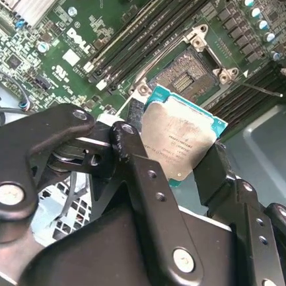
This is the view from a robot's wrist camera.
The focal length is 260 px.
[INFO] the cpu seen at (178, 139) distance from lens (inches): 5.6
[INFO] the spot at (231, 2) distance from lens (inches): 9.5
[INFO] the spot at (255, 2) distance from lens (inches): 9.5
